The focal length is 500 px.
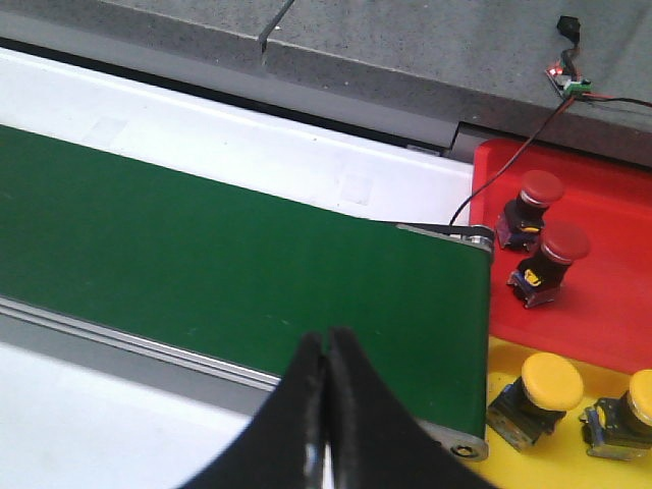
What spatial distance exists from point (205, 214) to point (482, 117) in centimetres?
30.2

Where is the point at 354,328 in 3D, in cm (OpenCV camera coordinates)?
(2.1, 6.3, 33.1)

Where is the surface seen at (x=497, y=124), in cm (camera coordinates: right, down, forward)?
(17.8, -11.0, 51.4)

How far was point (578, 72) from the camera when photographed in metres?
0.534

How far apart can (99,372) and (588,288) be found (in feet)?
1.364

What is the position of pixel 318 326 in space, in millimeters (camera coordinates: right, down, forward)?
(-3, 62, 330)

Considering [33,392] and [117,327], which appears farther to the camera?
[33,392]

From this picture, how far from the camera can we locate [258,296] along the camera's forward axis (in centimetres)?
33.9

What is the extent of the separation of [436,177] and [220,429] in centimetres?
33.8

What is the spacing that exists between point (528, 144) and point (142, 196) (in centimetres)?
35.8

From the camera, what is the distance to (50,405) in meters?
0.349

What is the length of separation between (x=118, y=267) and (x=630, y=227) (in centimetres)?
48.6

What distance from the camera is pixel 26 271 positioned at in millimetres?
335

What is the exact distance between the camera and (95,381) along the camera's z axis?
0.363m

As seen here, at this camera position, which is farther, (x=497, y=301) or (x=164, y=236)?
(x=497, y=301)

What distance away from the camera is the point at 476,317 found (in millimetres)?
346

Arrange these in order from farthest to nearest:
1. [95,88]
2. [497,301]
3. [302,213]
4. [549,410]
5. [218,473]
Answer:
[95,88] > [497,301] > [302,213] > [549,410] > [218,473]

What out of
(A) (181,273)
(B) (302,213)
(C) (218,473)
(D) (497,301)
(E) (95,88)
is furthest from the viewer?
(E) (95,88)

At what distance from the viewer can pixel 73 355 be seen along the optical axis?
36.7 cm

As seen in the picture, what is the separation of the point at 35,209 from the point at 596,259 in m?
0.487

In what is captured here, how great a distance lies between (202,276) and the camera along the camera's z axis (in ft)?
1.134

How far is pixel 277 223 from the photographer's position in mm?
383

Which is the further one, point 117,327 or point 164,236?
point 164,236
